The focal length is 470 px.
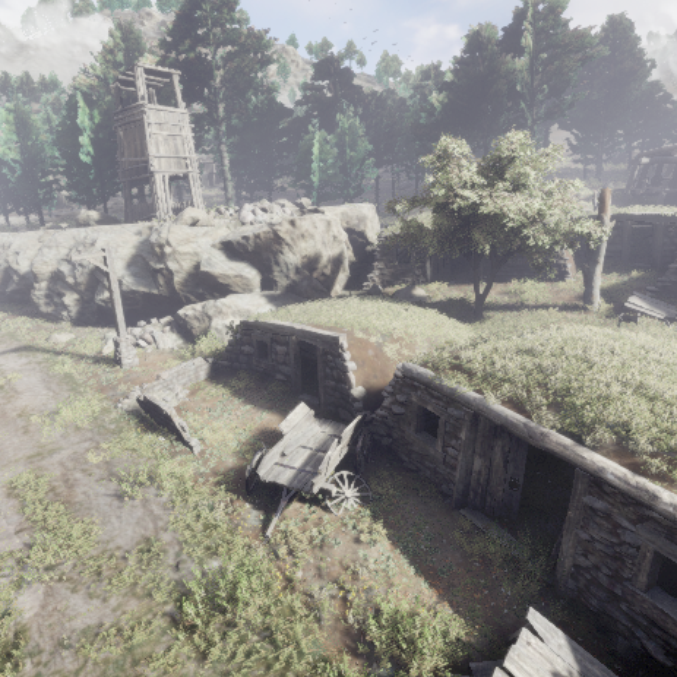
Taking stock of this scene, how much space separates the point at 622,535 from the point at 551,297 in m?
14.8

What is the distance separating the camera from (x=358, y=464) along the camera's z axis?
13.0 metres

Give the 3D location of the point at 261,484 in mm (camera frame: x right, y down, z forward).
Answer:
(-1978, 3611, 11970)

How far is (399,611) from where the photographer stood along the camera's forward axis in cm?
878

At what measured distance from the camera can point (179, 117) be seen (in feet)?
90.7

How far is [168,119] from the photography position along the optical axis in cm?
2702

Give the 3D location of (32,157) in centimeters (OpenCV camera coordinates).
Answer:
(-2756, -1639, 3946)

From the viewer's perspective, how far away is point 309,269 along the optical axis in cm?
2300

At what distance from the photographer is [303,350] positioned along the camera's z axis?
710 inches

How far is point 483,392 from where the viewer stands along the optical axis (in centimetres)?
1079

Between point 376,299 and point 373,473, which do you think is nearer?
point 373,473

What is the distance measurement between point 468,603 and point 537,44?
34.1 m

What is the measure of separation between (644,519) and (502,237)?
11388 mm

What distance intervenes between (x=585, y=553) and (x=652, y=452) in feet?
7.16

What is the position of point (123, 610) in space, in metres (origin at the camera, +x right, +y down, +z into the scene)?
(-3.95, 4.92, 8.75)

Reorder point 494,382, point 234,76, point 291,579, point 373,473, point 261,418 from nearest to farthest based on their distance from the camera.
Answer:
point 291,579 → point 494,382 → point 373,473 → point 261,418 → point 234,76

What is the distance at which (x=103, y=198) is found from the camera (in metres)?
35.7

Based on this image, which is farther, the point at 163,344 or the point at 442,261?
the point at 442,261

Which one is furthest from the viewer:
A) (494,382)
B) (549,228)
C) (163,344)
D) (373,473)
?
(163,344)

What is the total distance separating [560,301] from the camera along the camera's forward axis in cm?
2055

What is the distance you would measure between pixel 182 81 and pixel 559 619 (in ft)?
118

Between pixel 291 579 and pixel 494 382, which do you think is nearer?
pixel 291 579

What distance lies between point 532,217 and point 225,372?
1257cm
